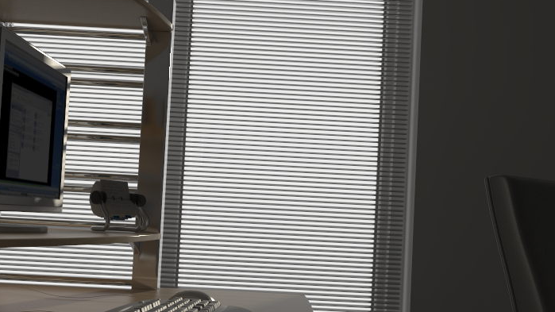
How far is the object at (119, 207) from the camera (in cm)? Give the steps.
Edge pixels: (89, 200), (146, 200)
Actual size ≈ 15.2 cm
Apparent size = 146 - 89 = 57 px
Focal length ≈ 700 px
Distance = focal length · actual size / apparent size = 700 · 15.2 / 57 = 186.7 cm
